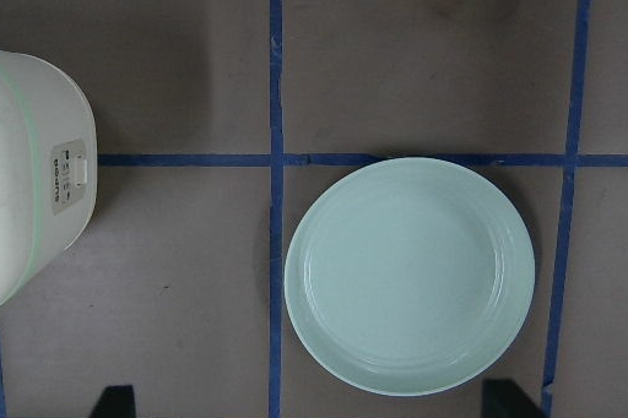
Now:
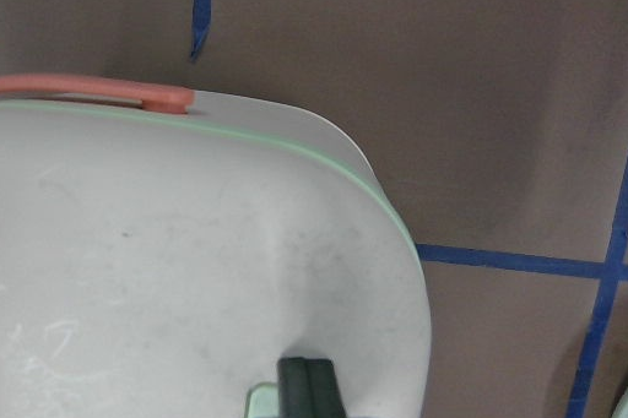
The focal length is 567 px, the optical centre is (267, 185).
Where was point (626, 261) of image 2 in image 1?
[285, 151]
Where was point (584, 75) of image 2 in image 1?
[229, 23]
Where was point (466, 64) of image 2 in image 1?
[151, 23]
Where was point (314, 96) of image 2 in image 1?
[54, 54]
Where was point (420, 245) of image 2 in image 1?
[144, 155]
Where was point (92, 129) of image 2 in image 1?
out of view
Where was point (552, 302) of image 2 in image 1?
[241, 186]
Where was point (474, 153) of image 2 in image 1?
[168, 85]
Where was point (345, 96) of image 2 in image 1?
[74, 52]
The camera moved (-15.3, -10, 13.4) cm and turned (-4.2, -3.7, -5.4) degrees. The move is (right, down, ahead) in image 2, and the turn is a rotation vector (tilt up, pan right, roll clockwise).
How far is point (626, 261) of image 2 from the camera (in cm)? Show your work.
In image 1: (285, 151)
Lens distortion: small
With the camera's turn undone = (285, 151) rotated by (4.2, 3.7, 5.4) degrees = (327, 112)
Disparity in x = 327 - 626 = -299 px
Pixels from centre = 327 - 267 = 60 px
Depth = (focal length * move right - pixels from centre * move ahead) / disparity = (567 * (-15.3) - 60 * 13.4) / (-299) = (-8675.1 - 804) / (-299) = -9479.1 / (-299) = 31.7 cm
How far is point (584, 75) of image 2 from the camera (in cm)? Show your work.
In image 1: (229, 23)
Lens distortion: small
With the camera's turn undone = (229, 23) rotated by (4.2, 3.7, 5.4) degrees = (283, -24)
Disparity in x = 283 - 584 = -301 px
Pixels from centre = 283 - 267 = 16 px
Depth = (focal length * move right - pixels from centre * move ahead) / disparity = (567 * (-15.3) - 16 * 13.4) / (-301) = (-8675.1 - 214.4) / (-301) = -8889.5 / (-301) = 29.5 cm
